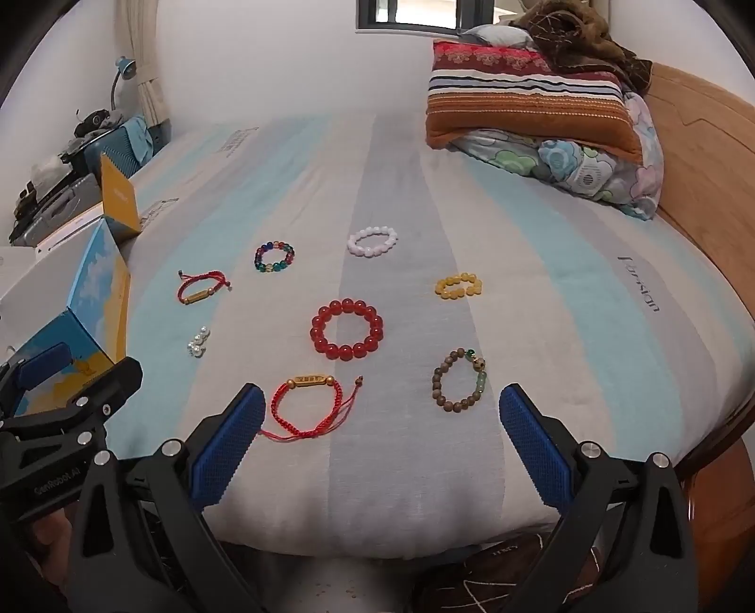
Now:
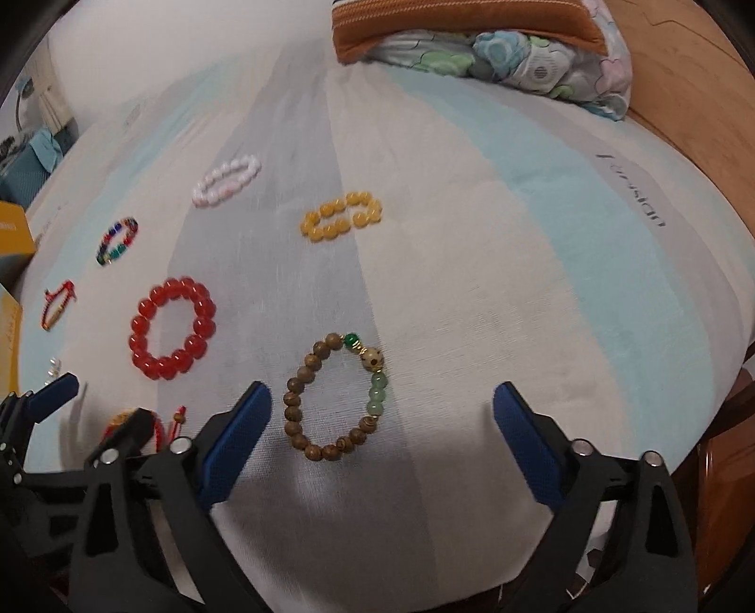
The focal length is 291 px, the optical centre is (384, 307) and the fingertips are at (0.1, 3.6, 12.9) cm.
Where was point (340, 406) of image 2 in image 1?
[461, 386]
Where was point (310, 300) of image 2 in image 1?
[444, 330]
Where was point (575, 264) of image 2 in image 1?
[586, 330]
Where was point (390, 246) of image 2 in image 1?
[486, 308]
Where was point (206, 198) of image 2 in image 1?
[363, 251]
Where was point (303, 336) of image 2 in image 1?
[441, 348]
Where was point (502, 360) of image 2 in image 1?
[541, 376]
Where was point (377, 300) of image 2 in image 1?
[480, 336]
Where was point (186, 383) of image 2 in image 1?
[361, 364]
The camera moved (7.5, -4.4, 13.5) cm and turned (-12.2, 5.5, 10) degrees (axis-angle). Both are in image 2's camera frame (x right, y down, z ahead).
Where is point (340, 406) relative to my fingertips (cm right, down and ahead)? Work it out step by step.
In image 1: (461, 386)
Lens distortion: too large to triangulate
Depth by eye: about 13.9 cm
Right of the camera: about -2.2 cm
Down from the camera: about 5.0 cm
From the fingertips = (right, down, depth) - fingertips = (-2.2, 5.0, 13.9) - (0.1, 3.6, 12.9) = (-2.3, 1.4, 1.0) cm
Between the fingers? maybe
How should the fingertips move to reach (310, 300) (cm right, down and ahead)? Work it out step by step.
In image 1: (444, 330)
Lens distortion: small
Without the rotation = (444, 330) rotated by (12.2, -5.5, -10) degrees = (413, 260)
Parallax in x = 413 - 310 = 103 px
Pixels from centre = 413 - 384 = 29 px
Depth = (focal length * move right - pixels from centre * move ahead) / parallax = (291 * 7.5 - 29 * 13.5) / 103 = (2182.5 - 391.5) / 103 = 1791 / 103 = 17.4 cm
Right of the camera: about -4.6 cm
Down from the camera: about -0.4 cm
From the fingertips = (right, down, depth) - fingertips = (-4.6, -0.4, 17.4) - (0.1, 3.6, 12.9) = (-4.7, -4.0, 4.5) cm
Between the fingers? no
